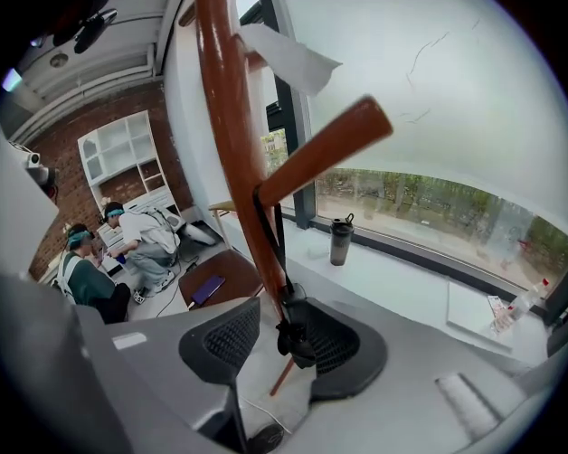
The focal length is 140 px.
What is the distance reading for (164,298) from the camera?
2.914ft

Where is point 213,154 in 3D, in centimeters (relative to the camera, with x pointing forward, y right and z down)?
(115.3, -67.6, -70.7)

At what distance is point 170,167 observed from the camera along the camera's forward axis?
5.399ft

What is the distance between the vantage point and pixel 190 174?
1.460 metres

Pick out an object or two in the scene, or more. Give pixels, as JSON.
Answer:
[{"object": "umbrella", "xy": [294, 343]}, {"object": "brick wall", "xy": [94, 113]}, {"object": "coat stand", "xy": [230, 113]}]

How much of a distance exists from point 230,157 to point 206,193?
1.388 metres

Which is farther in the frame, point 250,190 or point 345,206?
point 345,206

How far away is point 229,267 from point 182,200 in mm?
2010

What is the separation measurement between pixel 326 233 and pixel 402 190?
0.454 meters

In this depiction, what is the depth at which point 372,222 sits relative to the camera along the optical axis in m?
0.658

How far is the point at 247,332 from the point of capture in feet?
0.260

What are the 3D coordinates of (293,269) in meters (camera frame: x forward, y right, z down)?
(0.686, 0.049, 0.222)

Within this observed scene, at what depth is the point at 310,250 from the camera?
66.6 centimetres

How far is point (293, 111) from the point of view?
0.536 metres

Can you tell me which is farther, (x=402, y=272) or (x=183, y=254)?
(x=183, y=254)

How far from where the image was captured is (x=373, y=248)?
0.614 metres

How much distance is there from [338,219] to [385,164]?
0.323 m

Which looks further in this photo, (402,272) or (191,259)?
(191,259)
